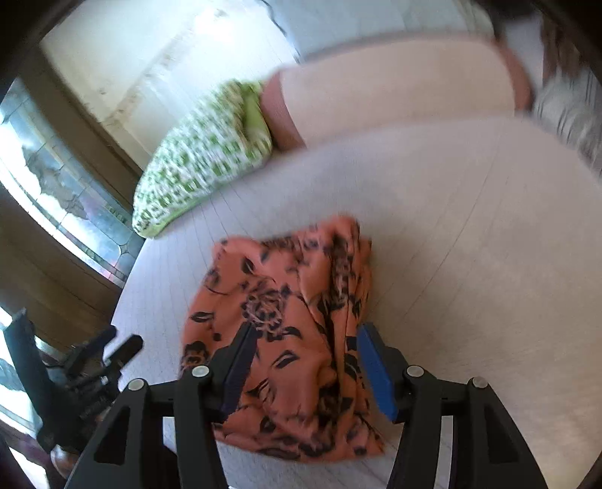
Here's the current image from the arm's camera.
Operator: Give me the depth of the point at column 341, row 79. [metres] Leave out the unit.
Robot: 0.429
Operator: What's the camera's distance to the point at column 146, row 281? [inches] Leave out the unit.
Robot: 20.4
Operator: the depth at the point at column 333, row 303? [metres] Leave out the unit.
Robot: 0.196
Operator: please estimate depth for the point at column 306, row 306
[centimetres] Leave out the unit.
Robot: 19.3
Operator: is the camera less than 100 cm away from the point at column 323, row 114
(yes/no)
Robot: Yes.
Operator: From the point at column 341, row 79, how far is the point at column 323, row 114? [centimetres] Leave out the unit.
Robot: 10.7
